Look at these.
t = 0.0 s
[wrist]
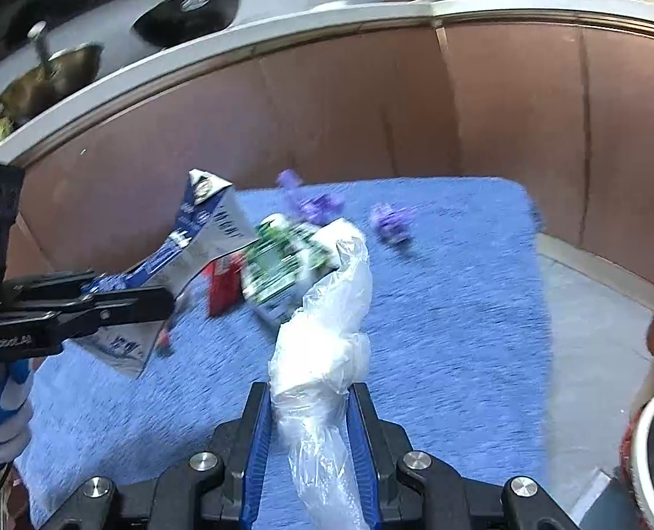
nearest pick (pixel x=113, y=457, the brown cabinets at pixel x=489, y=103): pixel x=113, y=457
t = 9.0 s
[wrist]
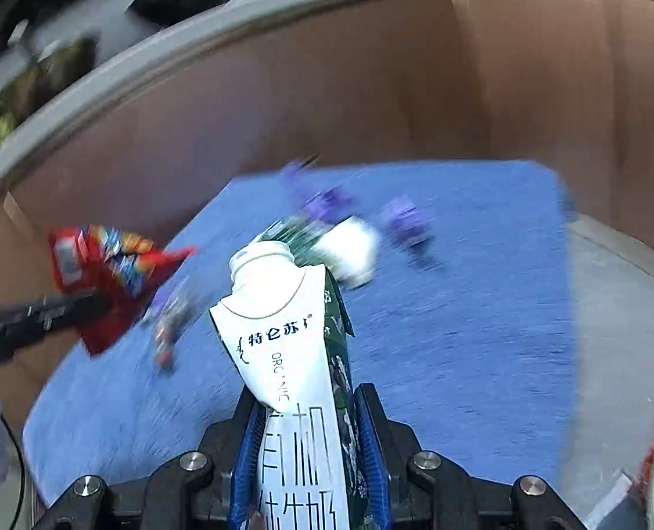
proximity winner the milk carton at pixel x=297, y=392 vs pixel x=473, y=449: the milk carton at pixel x=297, y=392
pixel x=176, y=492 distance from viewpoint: 57 millimetres
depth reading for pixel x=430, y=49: 794 millimetres
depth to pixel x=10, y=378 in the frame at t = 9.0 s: 579 millimetres
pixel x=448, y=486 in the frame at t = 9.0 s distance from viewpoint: 62 millimetres
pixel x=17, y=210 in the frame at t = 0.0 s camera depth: 175 millimetres
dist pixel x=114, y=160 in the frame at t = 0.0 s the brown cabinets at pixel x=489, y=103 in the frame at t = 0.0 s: 986 millimetres
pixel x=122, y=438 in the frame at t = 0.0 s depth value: 263 millimetres
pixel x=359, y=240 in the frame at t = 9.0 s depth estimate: 357 millimetres
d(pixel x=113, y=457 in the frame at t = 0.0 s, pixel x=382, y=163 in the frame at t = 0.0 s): 913 millimetres
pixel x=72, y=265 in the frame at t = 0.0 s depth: 596 millimetres
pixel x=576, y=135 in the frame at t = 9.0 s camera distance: 727 millimetres
